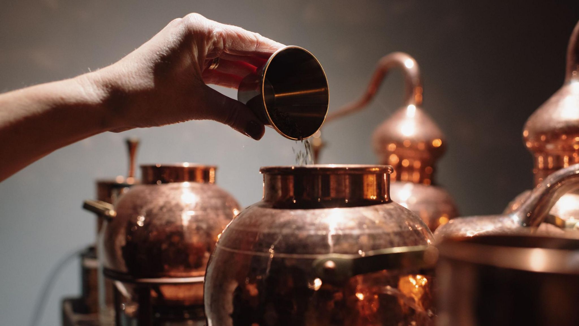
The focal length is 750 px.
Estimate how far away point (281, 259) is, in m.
0.56
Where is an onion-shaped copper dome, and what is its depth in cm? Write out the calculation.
Position in the image: (408, 144)
Edges: (380, 59), (434, 229)
Size in the image = √((434 − 380)² + (229 − 59)²) = 178 px
Actual size ≈ 24.3 cm
Distance from the camera = focal length × actual size ÷ size in the image = 750 × 24.3 ÷ 178 = 102.4 cm
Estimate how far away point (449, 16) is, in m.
1.52
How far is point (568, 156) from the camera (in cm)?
76.6
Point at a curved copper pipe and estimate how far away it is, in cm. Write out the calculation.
Position in the image: (378, 79)
Edges: (326, 119), (417, 66)
Size in the image = √((417 − 326)² + (119 − 66)²) = 105 px
Actual size ≈ 15.7 cm
Distance from the camera = focal length × actual size ÷ size in the image = 750 × 15.7 ÷ 105 = 112.1 cm
